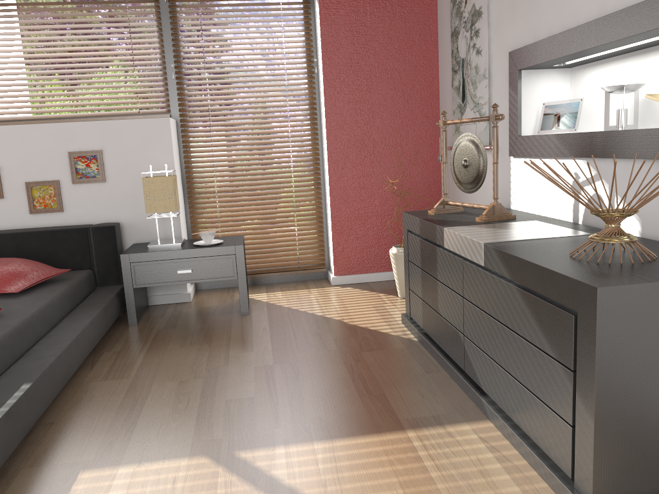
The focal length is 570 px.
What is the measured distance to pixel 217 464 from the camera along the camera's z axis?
1789 mm

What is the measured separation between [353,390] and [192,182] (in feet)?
7.31

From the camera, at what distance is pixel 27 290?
299 centimetres

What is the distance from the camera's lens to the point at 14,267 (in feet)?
9.80

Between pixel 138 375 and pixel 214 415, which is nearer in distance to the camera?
pixel 214 415

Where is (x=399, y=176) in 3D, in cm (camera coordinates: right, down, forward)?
(49, -49, 397)

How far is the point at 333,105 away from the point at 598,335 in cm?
281

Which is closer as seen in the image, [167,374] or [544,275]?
[544,275]

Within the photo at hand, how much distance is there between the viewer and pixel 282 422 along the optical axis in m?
2.04

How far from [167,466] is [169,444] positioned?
14 centimetres

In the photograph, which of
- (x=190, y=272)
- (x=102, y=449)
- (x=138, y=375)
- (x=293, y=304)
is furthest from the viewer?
(x=293, y=304)

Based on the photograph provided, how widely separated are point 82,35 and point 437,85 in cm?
239

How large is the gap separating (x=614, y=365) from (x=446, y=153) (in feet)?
5.26

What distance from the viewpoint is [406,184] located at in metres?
3.98

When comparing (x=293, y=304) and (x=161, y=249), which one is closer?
(x=161, y=249)

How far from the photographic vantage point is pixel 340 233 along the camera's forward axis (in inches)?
156

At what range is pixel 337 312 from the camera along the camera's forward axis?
11.0 feet

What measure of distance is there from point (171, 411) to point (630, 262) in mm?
1659

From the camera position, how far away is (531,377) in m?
1.67

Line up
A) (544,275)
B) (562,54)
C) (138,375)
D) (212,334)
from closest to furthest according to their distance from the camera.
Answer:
(544,275), (562,54), (138,375), (212,334)

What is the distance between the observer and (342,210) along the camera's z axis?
395cm

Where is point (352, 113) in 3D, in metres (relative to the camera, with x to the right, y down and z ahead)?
(0.16, -0.90, 3.85)

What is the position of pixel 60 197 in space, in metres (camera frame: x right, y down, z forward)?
(-1.68, -0.31, 3.57)
